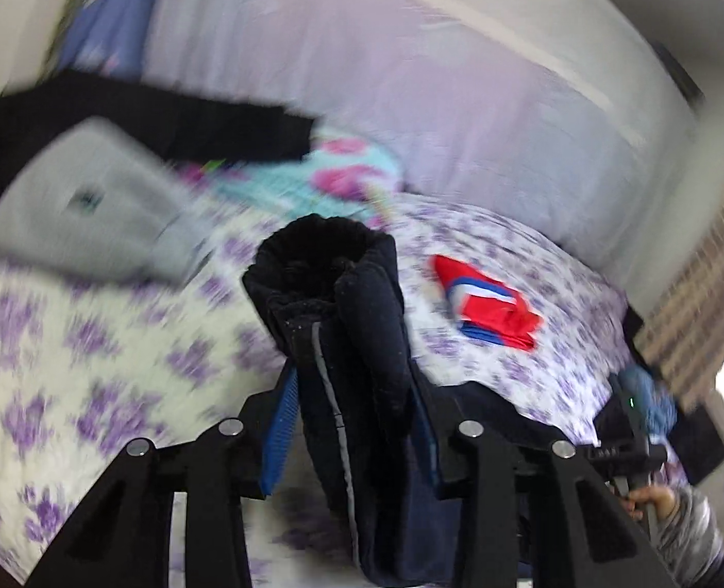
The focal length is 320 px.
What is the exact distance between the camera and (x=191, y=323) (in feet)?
0.920

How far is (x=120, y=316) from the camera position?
236 mm

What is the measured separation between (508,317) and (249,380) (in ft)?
1.606

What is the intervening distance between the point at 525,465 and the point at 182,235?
1.183 ft

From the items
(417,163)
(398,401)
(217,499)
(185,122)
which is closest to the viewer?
(217,499)

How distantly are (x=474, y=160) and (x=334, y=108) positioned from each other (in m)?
0.420

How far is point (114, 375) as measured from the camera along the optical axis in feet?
0.637

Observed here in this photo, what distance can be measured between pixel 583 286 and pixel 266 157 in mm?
999

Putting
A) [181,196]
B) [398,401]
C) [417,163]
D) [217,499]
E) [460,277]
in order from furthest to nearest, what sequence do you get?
[417,163] → [460,277] → [181,196] → [398,401] → [217,499]

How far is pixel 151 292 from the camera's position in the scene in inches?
10.94

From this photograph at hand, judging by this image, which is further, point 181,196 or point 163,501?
point 181,196

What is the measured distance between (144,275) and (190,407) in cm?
15.0

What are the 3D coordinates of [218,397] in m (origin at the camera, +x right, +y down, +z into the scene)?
(-0.120, 0.088, 0.238)

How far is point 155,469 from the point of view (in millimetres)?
59

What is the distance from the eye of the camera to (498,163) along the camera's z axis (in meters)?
0.810

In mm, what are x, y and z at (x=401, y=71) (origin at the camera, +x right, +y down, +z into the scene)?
(108, -583, 681)

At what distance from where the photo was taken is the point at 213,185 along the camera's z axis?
47.3 cm

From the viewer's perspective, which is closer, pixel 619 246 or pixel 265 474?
pixel 265 474

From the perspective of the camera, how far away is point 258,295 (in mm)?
150

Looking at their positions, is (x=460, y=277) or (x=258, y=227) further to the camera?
(x=460, y=277)

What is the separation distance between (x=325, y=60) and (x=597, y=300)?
111.5 centimetres

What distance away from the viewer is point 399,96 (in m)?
0.723

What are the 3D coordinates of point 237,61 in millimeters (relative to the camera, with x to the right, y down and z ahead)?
(-331, -630, 640)
